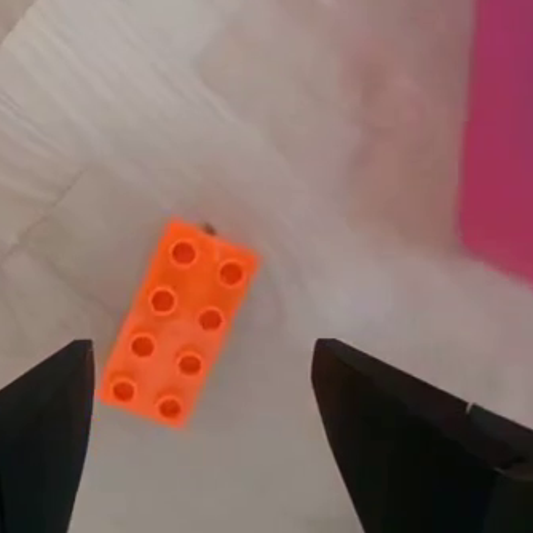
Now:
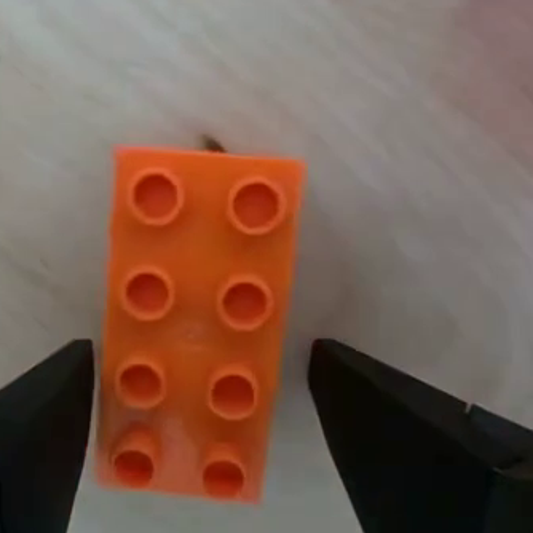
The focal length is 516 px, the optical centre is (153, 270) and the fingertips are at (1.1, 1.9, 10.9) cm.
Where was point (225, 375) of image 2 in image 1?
[188, 354]
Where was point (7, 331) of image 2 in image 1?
[71, 329]
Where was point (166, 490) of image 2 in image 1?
[138, 409]
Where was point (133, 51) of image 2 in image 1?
[170, 176]
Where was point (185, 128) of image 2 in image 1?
[198, 220]
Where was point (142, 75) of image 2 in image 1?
[174, 189]
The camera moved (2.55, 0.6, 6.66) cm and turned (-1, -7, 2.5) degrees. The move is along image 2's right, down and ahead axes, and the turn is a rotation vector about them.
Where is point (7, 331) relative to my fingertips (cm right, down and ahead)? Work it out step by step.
In image 1: (71, 329)
Lens distortion: small
Corrected for the turn = (71, 329) rotated by (1, 7, -2.5) degrees = (137, 321)
Parallax in x = 137 − 7 = 130 px
Pixels from centre = 137 − 153 = -16 px
Depth = (focal length × move right − pixels from centre × move ahead) / parallax = (516 × 2.55 − (-16) × 6.66) / 130 = (1315.8 − (-106.56)) / 130 = 1422.36 / 130 = 10.9 cm
Right of the camera = (x − centre x) × depth / focal length = (7 − 153) × 10.9 / 516 = -3.1 cm
Down from the camera = (y − centre y) × depth / focal length = (331 − 270) × 10.9 / 516 = 1.3 cm
Offset = (right, down, depth) − fingertips = (-3.1, 1.3, 10.9) − (1.1, 1.9, 10.9) = (-4.2, -0.6, 0.0) cm
Between the fingers? maybe
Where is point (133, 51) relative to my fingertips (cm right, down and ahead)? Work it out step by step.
In image 1: (170, 176)
Lens distortion: small
Corrected for the turn = (170, 176) rotated by (1, 7, -2.5) degrees = (229, 164)
Parallax in y = 164 − 51 = 113 px
Pixels from centre = 164 − 270 = -106 px
Depth = (focal length × move down − pixels from centre × move ahead) / parallax = (516 × 0.6 − (-106) × 6.66) / 113 = (309.6 − (-705.96)) / 113 = 1015.56 / 113 = 9.0 cm
Right of the camera = (x − centre x) × depth / focal length = (133 − 153) × 9.0 / 516 = -0.3 cm
Down from the camera = (y − centre y) × depth / focal length = (51 − 270) × 9.0 / 516 = -3.8 cm
Offset = (right, down, depth) − fingertips = (-0.3, -3.8, 9.0) − (1.1, 1.9, 10.9) = (-1.4, -5.7, -1.9) cm
Between the fingers? no
